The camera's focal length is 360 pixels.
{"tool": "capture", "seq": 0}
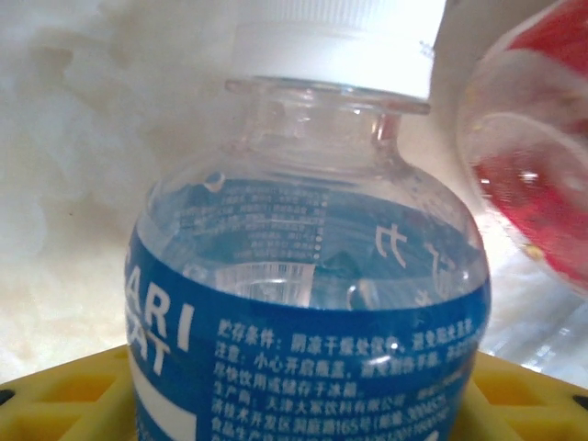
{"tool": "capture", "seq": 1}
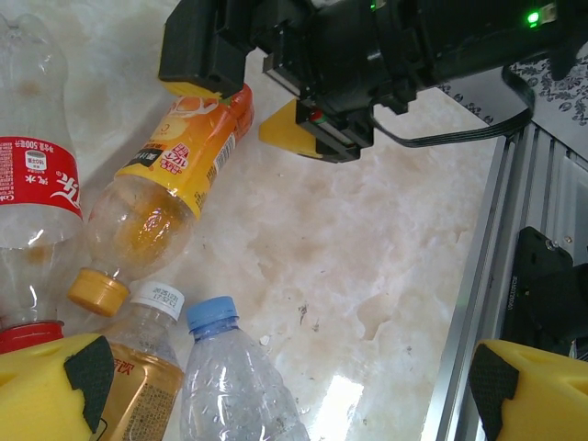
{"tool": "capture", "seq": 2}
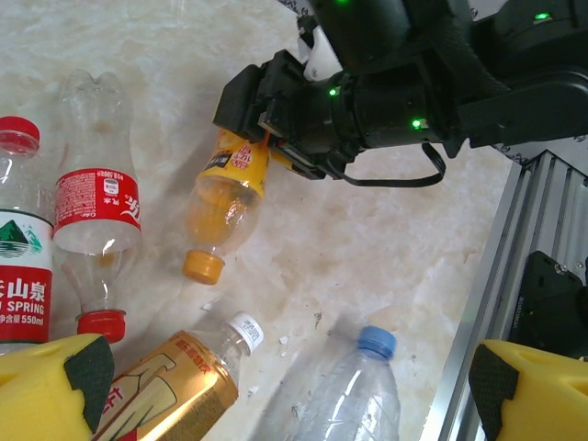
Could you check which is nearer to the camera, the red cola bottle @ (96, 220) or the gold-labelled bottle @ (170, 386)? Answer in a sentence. Weighing the red cola bottle @ (96, 220) against the gold-labelled bottle @ (170, 386) for camera distance, the nearer is the gold-labelled bottle.
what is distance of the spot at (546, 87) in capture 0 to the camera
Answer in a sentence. Along the camera's viewing axis, the spot at (546, 87) in capture 0 is 6.8 centimeters out.
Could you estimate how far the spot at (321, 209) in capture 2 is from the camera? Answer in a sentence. Relative to the camera, the spot at (321, 209) in capture 2 sits at a depth of 39.2 centimeters.
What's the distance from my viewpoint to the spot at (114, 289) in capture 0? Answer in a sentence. Looking through the camera, the spot at (114, 289) in capture 0 is about 13.8 centimeters away.
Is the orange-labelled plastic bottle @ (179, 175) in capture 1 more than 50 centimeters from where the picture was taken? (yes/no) no
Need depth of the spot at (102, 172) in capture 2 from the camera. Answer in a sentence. Relative to the camera, the spot at (102, 172) in capture 2 sits at a depth of 27.8 centimeters.
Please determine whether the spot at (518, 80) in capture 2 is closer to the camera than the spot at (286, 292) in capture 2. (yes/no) yes
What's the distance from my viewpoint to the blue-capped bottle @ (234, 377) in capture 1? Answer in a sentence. The depth at the blue-capped bottle @ (234, 377) in capture 1 is 21.8 centimeters.
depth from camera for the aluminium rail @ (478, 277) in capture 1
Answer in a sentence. From the lens, the aluminium rail @ (478, 277) in capture 1 is about 37.1 centimeters away.
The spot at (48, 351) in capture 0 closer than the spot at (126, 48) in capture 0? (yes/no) no
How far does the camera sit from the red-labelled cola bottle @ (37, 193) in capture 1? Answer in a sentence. Looking through the camera, the red-labelled cola bottle @ (37, 193) in capture 1 is about 20.3 centimeters away.
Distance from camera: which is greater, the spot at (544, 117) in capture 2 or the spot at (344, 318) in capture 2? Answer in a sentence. Seen from the camera, of the spot at (544, 117) in capture 2 and the spot at (344, 318) in capture 2 the further one is the spot at (344, 318) in capture 2.
